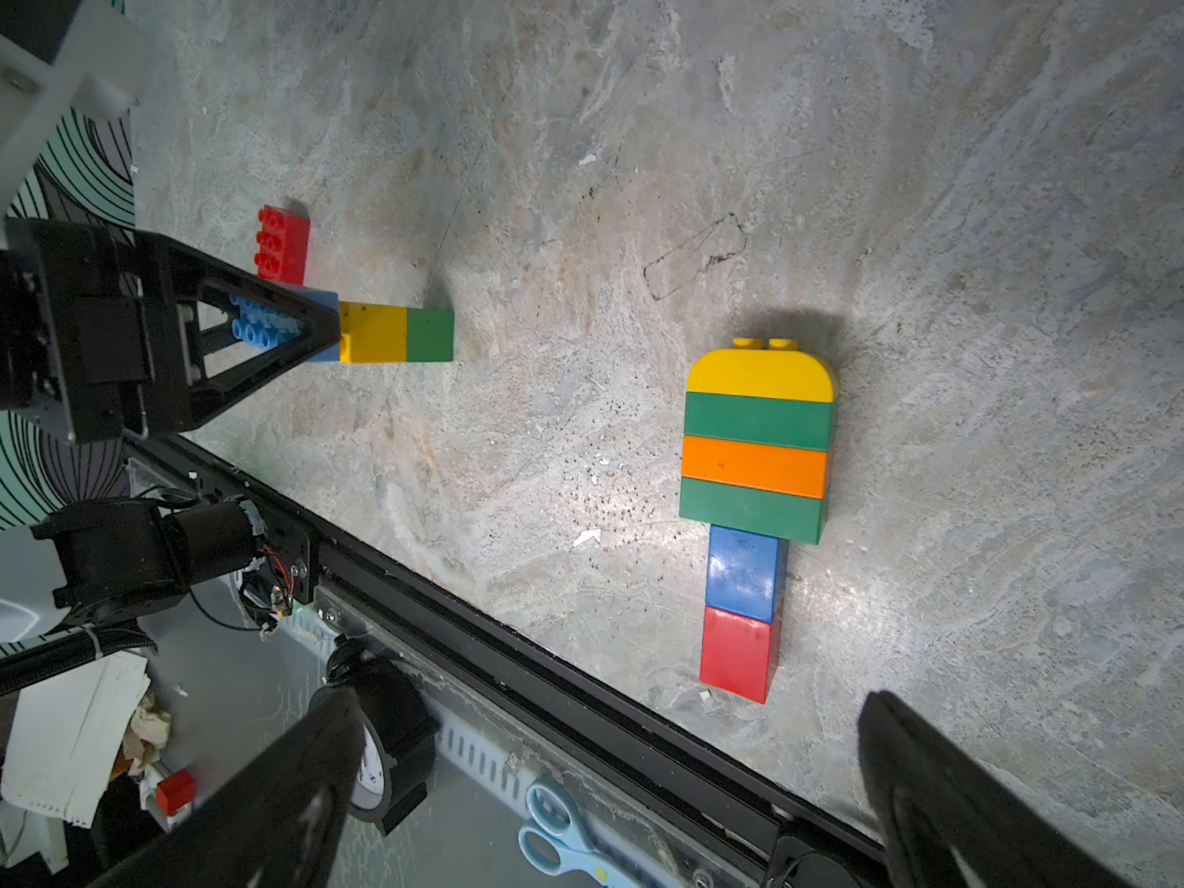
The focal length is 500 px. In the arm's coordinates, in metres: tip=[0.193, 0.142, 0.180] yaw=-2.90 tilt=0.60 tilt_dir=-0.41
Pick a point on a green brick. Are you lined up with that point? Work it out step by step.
Green brick: pixel (750, 510)
Going straight down, the gripper lands at: (763, 526)
Offset right in the picture ≈ -0.006 m
Offset up in the picture ≈ 0.006 m
Picture right, in the arm's axes = (cos(yaw), sin(yaw)) = (cos(-2.90), sin(-2.90)) = (-0.971, -0.239)
Picture up, in the arm's axes = (-sin(yaw), cos(yaw)) = (0.239, -0.971)
Move = offset right * picture right + offset up * picture up = -0.006 * (-0.971, -0.239) + 0.006 * (0.239, -0.971) = (0.007, -0.004) m
New position = tip + move = (0.193, 0.142) + (0.007, -0.004) = (0.200, 0.138) m
Length of the move = sqrt(0.007^2 + (-0.004)^2) = 0.008 m
Lined up (within 0.02 m)? 0.008 < 0.02, so yes
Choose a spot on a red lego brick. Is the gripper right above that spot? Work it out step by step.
Red lego brick: pixel (735, 661)
Going straight down, the gripper lands at: (763, 526)
Offset right in the picture ≈ -0.011 m
Offset up in the picture ≈ -0.064 m
Picture right, in the arm's axes = (cos(yaw), sin(yaw)) = (cos(-2.90), sin(-2.90)) = (-0.971, -0.239)
Picture up, in the arm's axes = (-sin(yaw), cos(yaw)) = (0.239, -0.971)
Move = offset right * picture right + offset up * picture up = -0.011 * (-0.971, -0.239) + (-0.064) * (0.239, -0.971) = (-0.005, 0.065) m
New position = tip + move = (0.193, 0.142) + (-0.005, 0.065) = (0.188, 0.207) m
Length of the move = sqrt((-0.005)^2 + 0.065^2) = 0.065 m
Lined up (within 0.02 m)? 0.065 >= 0.02, so no
